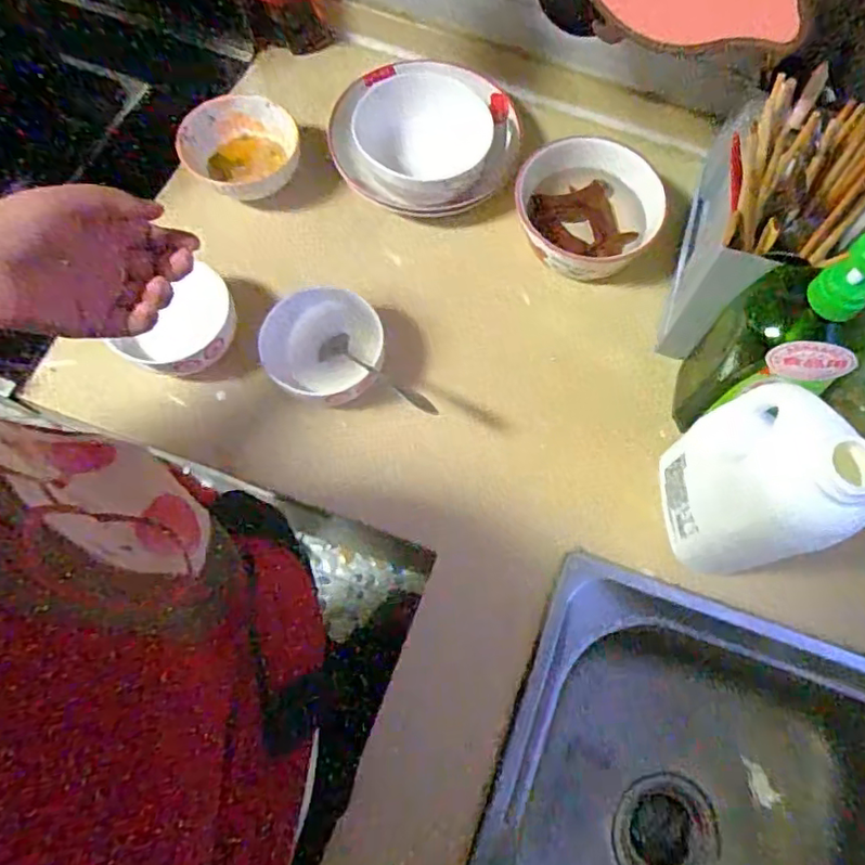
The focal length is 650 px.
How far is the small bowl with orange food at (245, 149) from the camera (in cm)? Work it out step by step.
Edge pixels: (176, 149), (300, 149)
Actual size ≈ 13.0 cm
Apparent size = 300 - 176 = 124 px
Distance = focal length · actual size / apparent size = 650 · 13.0 / 124 = 68.1 cm
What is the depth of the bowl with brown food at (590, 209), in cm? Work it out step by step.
Edge pixels: (516, 209), (666, 209)
Actual size ≈ 15.7 cm
Apparent size = 666 - 516 = 150 px
Distance = focal length · actual size / apparent size = 650 · 15.7 / 150 = 68.0 cm
